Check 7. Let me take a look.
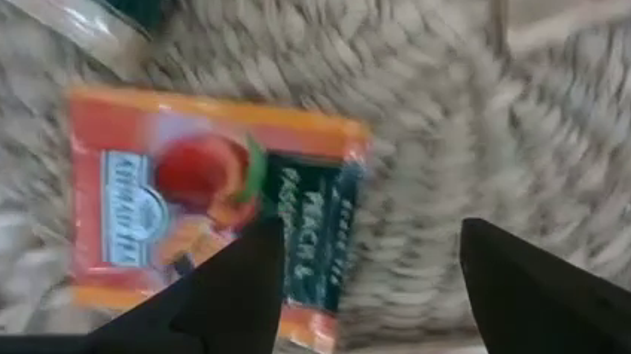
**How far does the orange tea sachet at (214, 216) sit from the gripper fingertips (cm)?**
4.3

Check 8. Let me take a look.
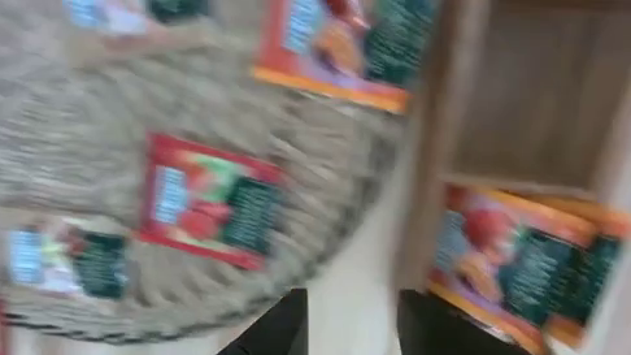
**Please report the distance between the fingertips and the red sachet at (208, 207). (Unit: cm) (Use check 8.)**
14.7

